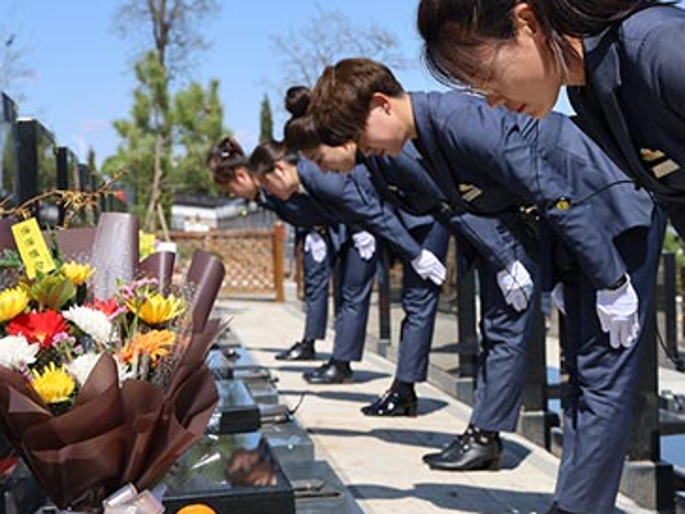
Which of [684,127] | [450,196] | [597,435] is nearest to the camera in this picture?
[684,127]

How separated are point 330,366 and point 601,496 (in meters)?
5.02

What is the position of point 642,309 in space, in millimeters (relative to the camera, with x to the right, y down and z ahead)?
(924, 162, 3607)

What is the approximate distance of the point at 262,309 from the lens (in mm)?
17673

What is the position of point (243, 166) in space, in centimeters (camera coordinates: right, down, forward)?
(-71, -65, 858)

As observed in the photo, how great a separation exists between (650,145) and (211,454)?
1.75 meters

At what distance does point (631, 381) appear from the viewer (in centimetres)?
360

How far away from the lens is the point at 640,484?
14.2 feet

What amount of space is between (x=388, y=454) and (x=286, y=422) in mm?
842

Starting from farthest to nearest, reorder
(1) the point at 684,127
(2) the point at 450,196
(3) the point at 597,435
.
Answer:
1. (2) the point at 450,196
2. (3) the point at 597,435
3. (1) the point at 684,127

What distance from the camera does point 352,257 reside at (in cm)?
853

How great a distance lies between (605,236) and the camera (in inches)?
141

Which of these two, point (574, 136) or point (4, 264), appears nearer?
point (4, 264)

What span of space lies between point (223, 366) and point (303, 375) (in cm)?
287

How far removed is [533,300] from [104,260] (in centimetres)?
273

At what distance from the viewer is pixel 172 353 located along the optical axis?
2.33 m

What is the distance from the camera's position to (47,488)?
2308mm

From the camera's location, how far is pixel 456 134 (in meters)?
3.93

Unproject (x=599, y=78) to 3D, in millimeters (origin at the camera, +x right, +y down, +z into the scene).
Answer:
(467, -325, 2139)

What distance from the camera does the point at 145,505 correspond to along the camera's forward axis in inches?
90.9

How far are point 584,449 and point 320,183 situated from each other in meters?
3.87

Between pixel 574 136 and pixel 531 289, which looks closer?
pixel 574 136

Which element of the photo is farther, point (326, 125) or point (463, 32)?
point (326, 125)
